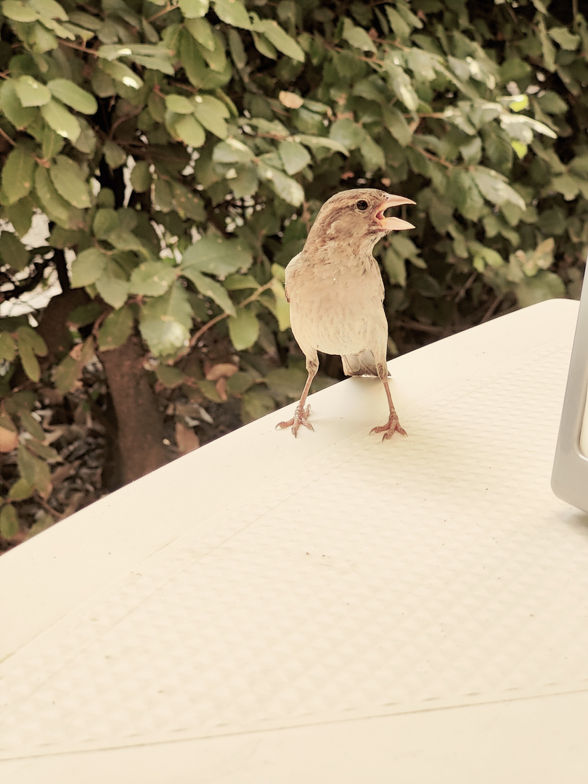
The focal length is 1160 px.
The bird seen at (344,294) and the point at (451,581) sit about 161 mm from each other.
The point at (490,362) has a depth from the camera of 697 mm.
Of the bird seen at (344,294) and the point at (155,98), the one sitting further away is the point at (155,98).
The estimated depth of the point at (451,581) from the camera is 485 mm.
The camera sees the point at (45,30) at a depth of 712 mm.
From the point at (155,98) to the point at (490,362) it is 305 mm.
